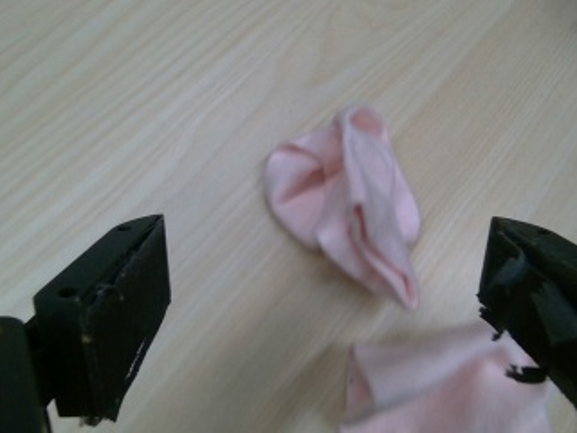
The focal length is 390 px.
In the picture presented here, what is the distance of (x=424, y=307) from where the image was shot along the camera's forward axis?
180 millimetres

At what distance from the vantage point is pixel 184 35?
225 mm

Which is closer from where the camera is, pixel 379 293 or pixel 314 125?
pixel 379 293

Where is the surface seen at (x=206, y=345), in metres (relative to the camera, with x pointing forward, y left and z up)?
(0.166, 0.035, -0.055)

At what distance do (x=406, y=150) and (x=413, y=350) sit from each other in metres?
0.103

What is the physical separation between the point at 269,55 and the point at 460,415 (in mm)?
206

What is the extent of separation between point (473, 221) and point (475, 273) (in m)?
0.027

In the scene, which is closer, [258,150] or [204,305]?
[204,305]

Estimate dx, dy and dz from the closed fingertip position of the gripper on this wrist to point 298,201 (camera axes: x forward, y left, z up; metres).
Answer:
(0.078, 0.005, 0.015)

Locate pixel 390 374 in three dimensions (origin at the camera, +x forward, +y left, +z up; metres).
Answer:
(0.165, -0.043, -0.067)

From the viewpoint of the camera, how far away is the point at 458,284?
0.186m

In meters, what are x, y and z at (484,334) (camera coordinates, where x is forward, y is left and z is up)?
(0.173, -0.087, -0.053)

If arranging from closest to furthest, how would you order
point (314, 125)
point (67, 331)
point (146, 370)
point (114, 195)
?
point (67, 331), point (146, 370), point (114, 195), point (314, 125)

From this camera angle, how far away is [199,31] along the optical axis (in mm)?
226

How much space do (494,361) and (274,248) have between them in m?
0.109

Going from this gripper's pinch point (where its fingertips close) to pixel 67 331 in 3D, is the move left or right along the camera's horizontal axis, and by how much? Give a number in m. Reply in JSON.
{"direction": "left", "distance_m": 0.046}

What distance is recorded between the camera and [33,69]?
20.7 cm

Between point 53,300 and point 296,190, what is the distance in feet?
0.457

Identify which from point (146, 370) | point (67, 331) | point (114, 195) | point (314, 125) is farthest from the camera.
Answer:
point (314, 125)

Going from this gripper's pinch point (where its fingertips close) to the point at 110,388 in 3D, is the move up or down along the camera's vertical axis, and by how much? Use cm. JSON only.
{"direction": "down", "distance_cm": 2.3}

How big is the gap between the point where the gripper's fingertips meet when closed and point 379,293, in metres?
0.071

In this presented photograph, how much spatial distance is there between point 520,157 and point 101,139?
22.3 cm

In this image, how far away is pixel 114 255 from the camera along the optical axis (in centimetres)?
7.6

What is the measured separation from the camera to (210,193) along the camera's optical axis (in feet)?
0.626

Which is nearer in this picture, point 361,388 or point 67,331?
point 67,331

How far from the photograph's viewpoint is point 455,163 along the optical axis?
210 mm

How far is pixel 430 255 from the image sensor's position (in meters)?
0.190
